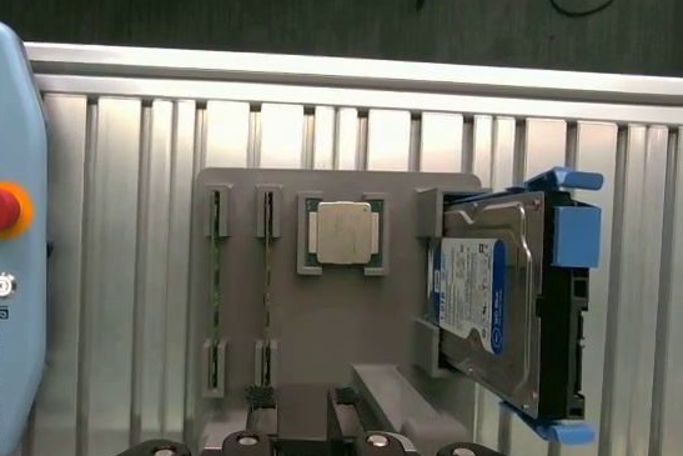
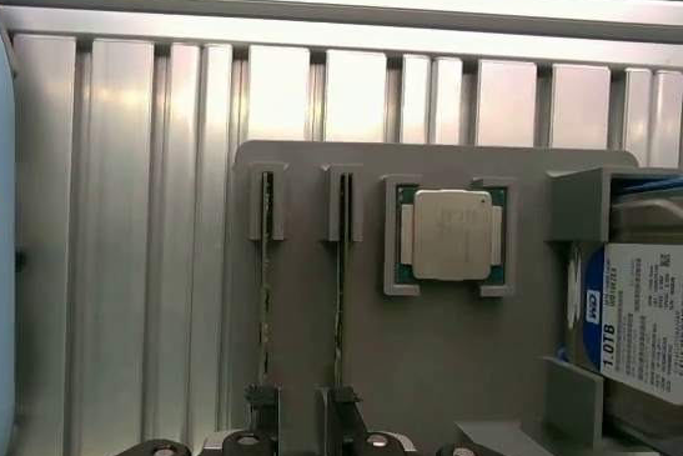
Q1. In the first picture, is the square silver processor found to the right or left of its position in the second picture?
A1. Left

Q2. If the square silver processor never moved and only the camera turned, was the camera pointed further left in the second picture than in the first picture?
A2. Yes

